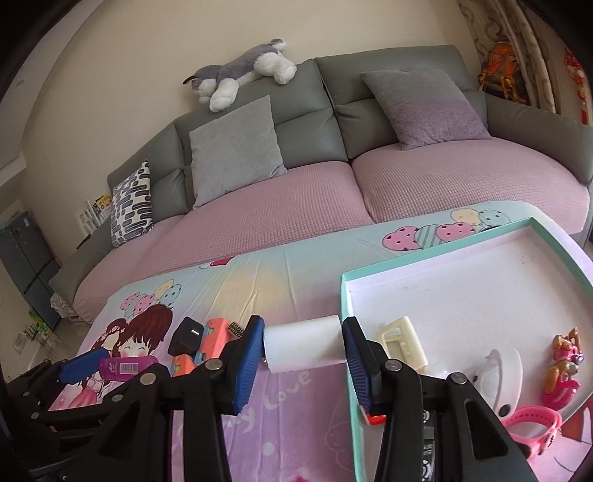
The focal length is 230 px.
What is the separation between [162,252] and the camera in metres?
0.622

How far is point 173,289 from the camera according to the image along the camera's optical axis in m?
0.408

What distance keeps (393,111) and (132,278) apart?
1033 millimetres

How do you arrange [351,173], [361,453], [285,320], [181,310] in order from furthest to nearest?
1. [351,173]
2. [181,310]
3. [285,320]
4. [361,453]

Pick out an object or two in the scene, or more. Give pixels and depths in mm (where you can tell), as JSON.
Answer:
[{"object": "pink figurine", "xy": [563, 366]}, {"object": "grey sofa", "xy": [333, 96], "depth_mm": 805}, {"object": "white cylinder", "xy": [304, 342], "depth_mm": 109}, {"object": "pink strap", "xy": [530, 423]}]

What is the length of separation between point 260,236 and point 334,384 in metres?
0.355

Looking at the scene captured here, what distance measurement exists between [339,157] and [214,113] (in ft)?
2.025

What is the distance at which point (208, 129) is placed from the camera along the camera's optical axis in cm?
79.9

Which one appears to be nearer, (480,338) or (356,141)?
(480,338)

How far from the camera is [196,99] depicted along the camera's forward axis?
0.988 metres

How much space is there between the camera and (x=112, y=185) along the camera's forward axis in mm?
1128

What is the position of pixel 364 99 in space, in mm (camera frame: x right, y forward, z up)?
(268, 748, 679)

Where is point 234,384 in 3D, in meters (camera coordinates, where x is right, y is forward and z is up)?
(-0.023, 0.068, -0.042)

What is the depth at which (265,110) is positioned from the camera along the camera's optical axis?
2.530 ft

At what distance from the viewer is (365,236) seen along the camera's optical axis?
0.342 metres

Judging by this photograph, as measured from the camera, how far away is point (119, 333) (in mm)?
343

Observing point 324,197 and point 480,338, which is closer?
point 480,338

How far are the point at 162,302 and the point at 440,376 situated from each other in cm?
45.1
